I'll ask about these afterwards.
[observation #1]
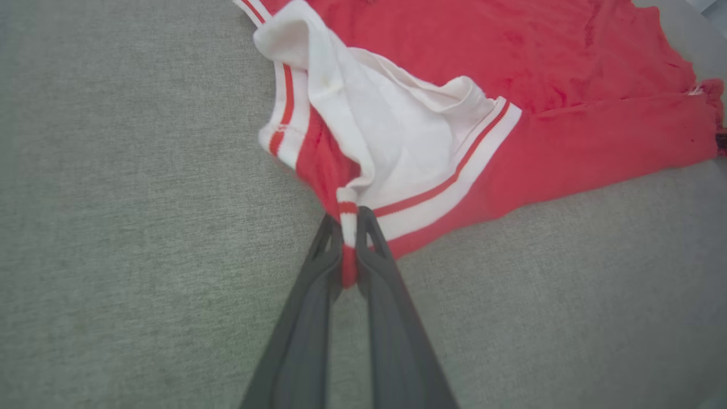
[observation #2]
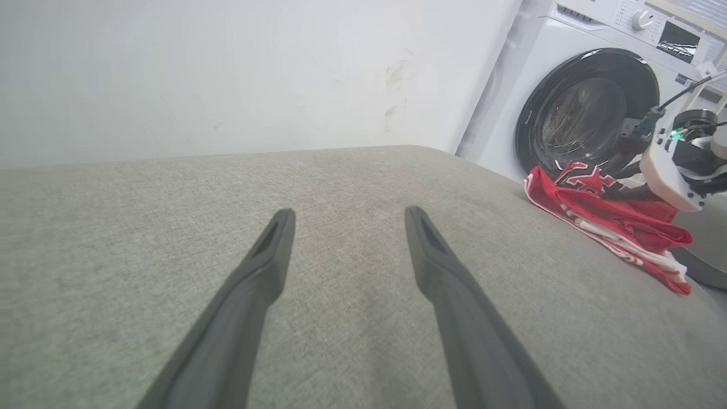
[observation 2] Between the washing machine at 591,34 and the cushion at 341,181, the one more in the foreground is the cushion.
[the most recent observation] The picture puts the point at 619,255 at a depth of 0.290 m.
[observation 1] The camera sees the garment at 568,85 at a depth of 0.210 m.
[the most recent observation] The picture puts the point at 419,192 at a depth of 0.280 m.
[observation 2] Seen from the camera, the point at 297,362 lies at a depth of 0.110 m.
